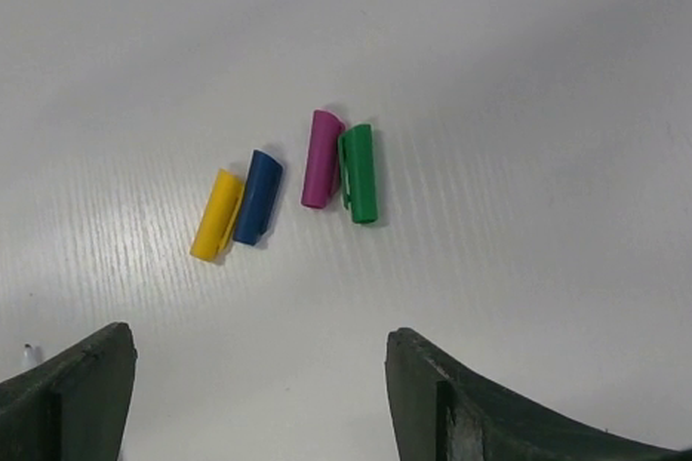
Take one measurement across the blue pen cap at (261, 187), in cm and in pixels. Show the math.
Real size ≈ 4.0 cm
Opposite edges: (247, 244), (269, 156)
Apparent size = √((269 - 247)² + (244 - 156)²) = 91 px
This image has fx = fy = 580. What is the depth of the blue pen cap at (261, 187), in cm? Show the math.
Depth = focal length · real size / apparent size = 580 · 4.0 / 91 = 25.5 cm
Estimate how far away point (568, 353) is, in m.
0.223
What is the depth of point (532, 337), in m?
0.227
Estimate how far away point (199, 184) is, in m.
0.276
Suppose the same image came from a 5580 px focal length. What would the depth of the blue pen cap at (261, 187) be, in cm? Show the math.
Depth = focal length · real size / apparent size = 5580 · 4.0 / 91 = 245.3 cm
